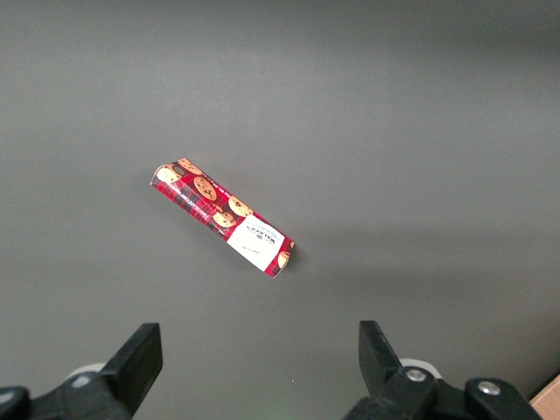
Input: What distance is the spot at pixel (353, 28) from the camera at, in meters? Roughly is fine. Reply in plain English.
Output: From the lens, the spot at pixel (353, 28) is about 0.51 meters away.
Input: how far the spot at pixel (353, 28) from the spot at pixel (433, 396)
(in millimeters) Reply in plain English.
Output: A straight line from the spot at pixel (353, 28) to the spot at pixel (433, 396) would be 537 millimeters long.
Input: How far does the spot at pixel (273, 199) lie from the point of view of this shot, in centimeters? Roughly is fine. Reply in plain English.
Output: In this image, the depth of the spot at pixel (273, 199) is roughly 57 centimeters.
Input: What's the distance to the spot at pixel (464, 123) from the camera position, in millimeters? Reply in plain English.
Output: Looking through the camera, the spot at pixel (464, 123) is about 540 millimeters away.
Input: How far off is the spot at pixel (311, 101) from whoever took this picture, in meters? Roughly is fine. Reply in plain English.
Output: The distance from the camera to the spot at pixel (311, 101) is 0.53 meters.
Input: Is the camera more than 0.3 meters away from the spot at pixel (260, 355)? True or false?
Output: true
